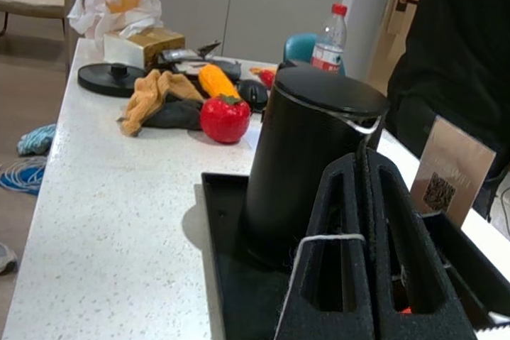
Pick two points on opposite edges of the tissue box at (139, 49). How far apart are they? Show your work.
True span ≈ 15.8 cm
Edge pixels: (104, 54), (185, 44)
Span in pixels = sqrt((185 - 104)^2 + (54 - 44)^2) = 82 px
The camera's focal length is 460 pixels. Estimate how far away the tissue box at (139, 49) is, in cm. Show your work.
Depth = focal length * true span / span in pixels = 460 * 15.8 / 82 = 88.6 cm
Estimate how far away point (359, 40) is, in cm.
235.2
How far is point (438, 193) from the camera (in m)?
0.537
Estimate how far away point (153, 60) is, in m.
0.895
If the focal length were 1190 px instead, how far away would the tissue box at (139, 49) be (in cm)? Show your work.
Depth = focal length * true span / span in pixels = 1190 * 15.8 / 82 = 229.3 cm
